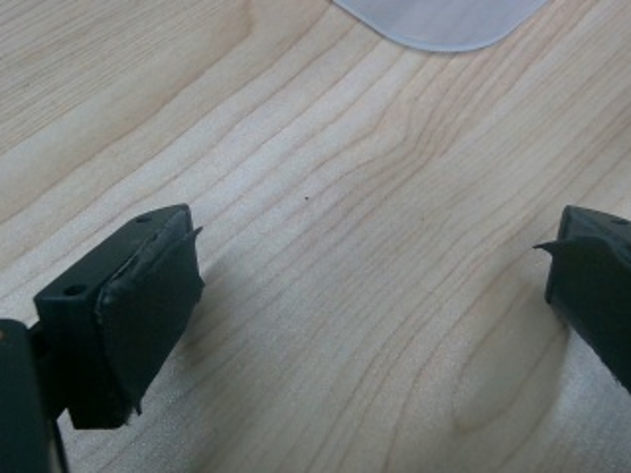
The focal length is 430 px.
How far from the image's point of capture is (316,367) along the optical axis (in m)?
0.094

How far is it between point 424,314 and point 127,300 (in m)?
0.062

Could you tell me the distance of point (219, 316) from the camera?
3.93 inches

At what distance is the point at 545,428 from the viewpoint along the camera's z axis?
0.086 meters

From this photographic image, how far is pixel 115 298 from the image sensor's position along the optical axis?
0.065 m

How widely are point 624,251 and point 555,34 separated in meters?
0.095

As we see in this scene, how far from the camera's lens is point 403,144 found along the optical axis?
117 millimetres

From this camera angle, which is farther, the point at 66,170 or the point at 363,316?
the point at 66,170

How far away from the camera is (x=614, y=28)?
132 mm

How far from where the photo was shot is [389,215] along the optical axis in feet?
0.355

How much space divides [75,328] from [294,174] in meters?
0.066

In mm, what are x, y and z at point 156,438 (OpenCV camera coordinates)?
(-33, 42, 90)

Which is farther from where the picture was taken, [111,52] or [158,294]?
[111,52]

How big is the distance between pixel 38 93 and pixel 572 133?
15.5cm

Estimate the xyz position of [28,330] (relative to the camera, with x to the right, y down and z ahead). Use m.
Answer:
(-0.042, 0.014, 0.065)

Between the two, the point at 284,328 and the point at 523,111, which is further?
the point at 523,111

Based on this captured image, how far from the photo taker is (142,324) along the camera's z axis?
0.072 metres
